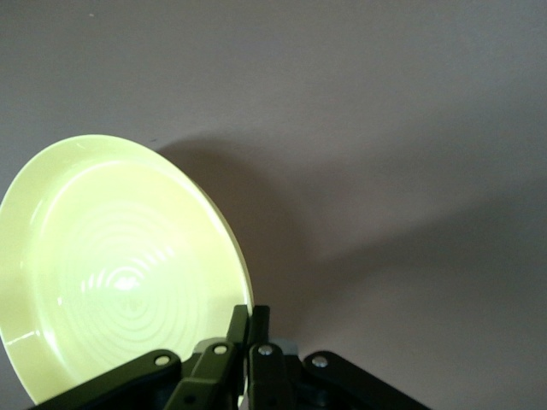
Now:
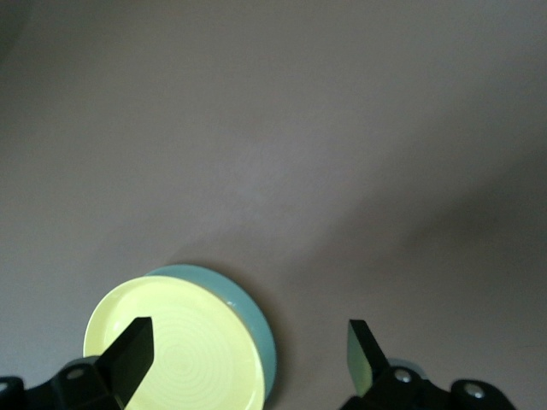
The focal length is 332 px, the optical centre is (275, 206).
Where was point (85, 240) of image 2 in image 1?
out of view
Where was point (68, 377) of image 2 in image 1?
on the gripper
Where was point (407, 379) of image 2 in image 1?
on the gripper
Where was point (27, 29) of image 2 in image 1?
out of view
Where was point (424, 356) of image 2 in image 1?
out of view
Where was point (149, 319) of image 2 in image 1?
on the gripper
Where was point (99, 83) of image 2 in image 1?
out of view
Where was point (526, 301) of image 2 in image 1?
out of view
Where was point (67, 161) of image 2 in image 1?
out of view
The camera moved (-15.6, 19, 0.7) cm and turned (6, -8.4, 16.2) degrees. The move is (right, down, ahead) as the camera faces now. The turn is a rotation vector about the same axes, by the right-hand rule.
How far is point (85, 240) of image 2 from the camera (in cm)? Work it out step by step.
Same point in image 1: out of view, so can't triangulate
Estimated depth ≈ 35.9 cm
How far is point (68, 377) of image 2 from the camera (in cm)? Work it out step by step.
Same point in image 1: it moves with the camera, so can't triangulate
Estimated depth ≈ 10.2 cm
